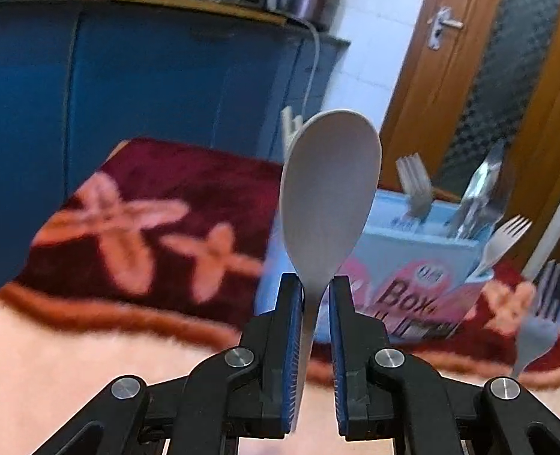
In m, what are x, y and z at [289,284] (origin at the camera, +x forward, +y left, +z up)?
(0.116, -0.003, -0.018)

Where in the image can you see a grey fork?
(545, 311)

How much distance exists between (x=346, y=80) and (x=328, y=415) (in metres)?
1.544

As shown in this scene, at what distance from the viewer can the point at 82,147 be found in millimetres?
640

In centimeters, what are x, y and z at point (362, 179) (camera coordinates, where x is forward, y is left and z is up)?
(10.8, -2.5, 1.4)

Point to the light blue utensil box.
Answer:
(410,276)

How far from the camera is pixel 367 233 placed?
22.9cm

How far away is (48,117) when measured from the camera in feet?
1.762

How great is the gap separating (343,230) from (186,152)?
1.413ft

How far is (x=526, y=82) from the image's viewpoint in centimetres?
113.6

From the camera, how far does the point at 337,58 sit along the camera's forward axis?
149.7 cm

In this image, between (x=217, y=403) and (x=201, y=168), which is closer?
(x=217, y=403)

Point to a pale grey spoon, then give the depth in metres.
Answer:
(329,191), 0.107 metres

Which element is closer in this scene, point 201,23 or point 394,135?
point 201,23

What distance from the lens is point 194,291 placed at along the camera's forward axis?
29.8 centimetres

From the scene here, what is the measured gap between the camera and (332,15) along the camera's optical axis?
1.351 metres

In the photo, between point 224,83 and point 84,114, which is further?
point 224,83

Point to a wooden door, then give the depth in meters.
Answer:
(524, 42), 1.070 meters

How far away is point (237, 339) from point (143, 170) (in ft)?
0.864

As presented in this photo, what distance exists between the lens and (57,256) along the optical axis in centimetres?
27.7

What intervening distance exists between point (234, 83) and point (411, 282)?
0.869 metres
